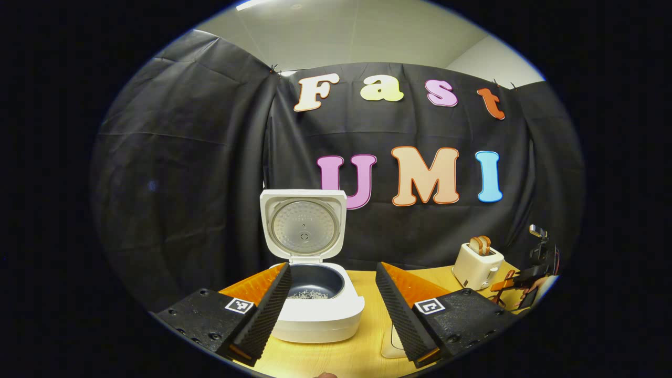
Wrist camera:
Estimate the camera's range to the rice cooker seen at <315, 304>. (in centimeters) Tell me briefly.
Looking through the camera, the rice cooker seen at <315, 304> is about 26.2 cm away.
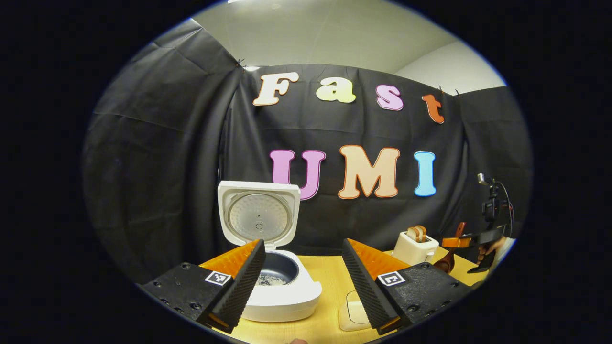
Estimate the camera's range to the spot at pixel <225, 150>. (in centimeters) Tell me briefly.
Looking through the camera, the spot at pixel <225, 150> is about 77.8 cm away.
